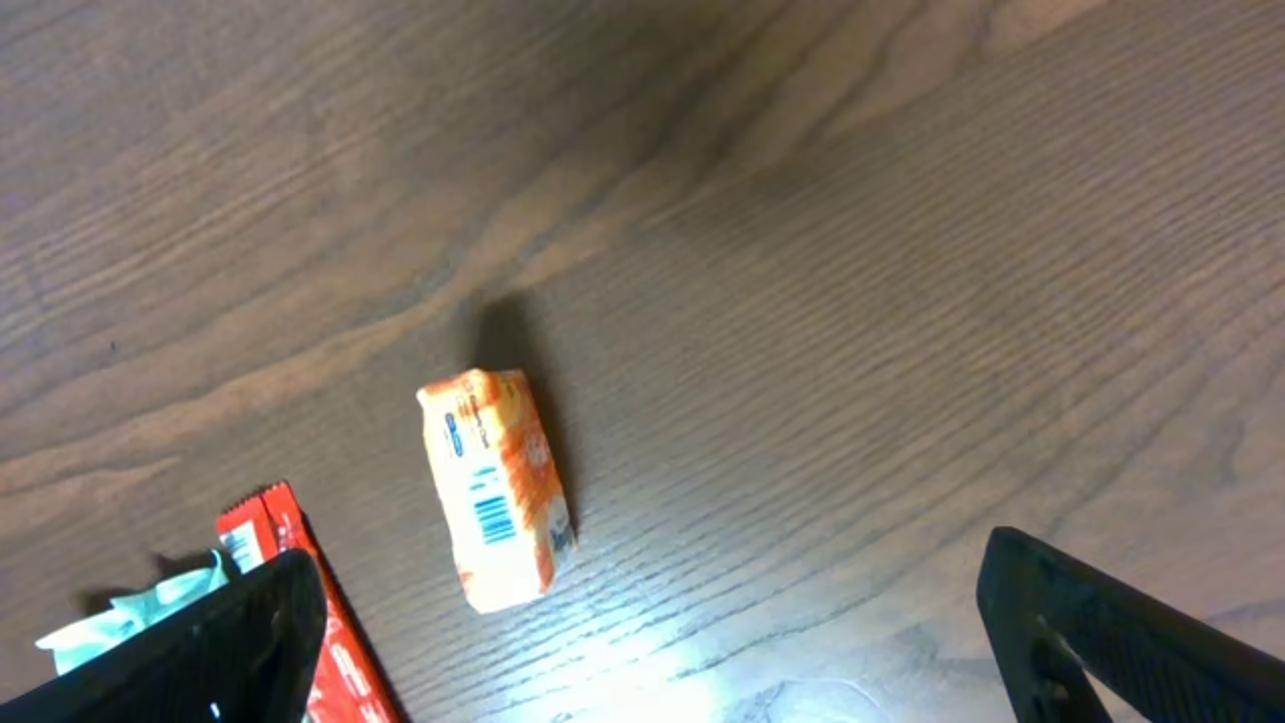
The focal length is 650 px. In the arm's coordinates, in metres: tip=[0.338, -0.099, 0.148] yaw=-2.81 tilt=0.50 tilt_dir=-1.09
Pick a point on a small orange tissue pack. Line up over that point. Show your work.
Small orange tissue pack: at (496, 480)
Spot straight below the gripper: (671, 475)
Gap right in the picture ≈ -0.053 m
Gap up in the picture ≈ 0.003 m
Picture right, in the arm's axes = (cos(yaw), sin(yaw)) = (cos(-2.81), sin(-2.81)) = (-0.946, -0.326)
Picture up, in the arm's axes = (-sin(yaw), cos(yaw)) = (0.326, -0.946)
Move = gap right × picture right + gap up × picture up = -0.053 × (-0.946, -0.326) + 0.003 × (0.326, -0.946) = (0.051, 0.014) m
Goal = tip + move = (0.338, -0.099) + (0.051, 0.014) = (0.389, -0.085) m
Distance to move = √(0.051² + 0.014²) = 0.053 m
Lined up before moving (within 0.02 m)? 0.053 ≥ 0.02, so no
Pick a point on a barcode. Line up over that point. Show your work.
Barcode: at (237, 541)
Spot straight below the gripper: (671, 475)
Gap right in the picture ≈ -0.176 m
Gap up in the picture ≈ -0.030 m
Picture right, in the arm's axes = (cos(yaw), sin(yaw)) = (cos(-2.81), sin(-2.81)) = (-0.946, -0.326)
Picture up, in the arm's axes = (-sin(yaw), cos(yaw)) = (0.326, -0.946)
Move = gap right × picture right + gap up × picture up = -0.176 × (-0.946, -0.326) + (-0.030) × (0.326, -0.946) = (0.157, 0.086) m
Goal = tip + move = (0.338, -0.099) + (0.157, 0.086) = (0.495, -0.013) m
Distance to move = √(0.157² + 0.086²) = 0.179 m
Lined up before moving (within 0.02 m)? 0.179 ≥ 0.02, so no
